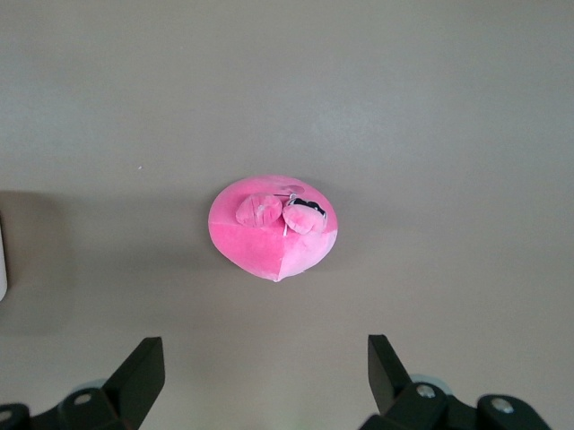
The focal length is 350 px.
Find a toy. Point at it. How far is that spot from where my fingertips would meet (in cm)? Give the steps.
Where the fingertips would meet: pixel (266, 342), depth ≈ 16.4 cm
Toy: pixel (275, 227), depth ≈ 42.7 cm
Ahead = object depth − fingertip depth = 42.7 − 16.4 = 26.3 cm
Right of the fingertips ≈ -0.6 cm
Down from the fingertips ≈ -4.7 cm
Total distance = √(ahead² + right² + down²) = √(26.3² + (-0.6)² + (-4.7)²) = 26.7 cm
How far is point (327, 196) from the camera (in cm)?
57.8
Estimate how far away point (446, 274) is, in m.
0.605
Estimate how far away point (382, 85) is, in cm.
54.8
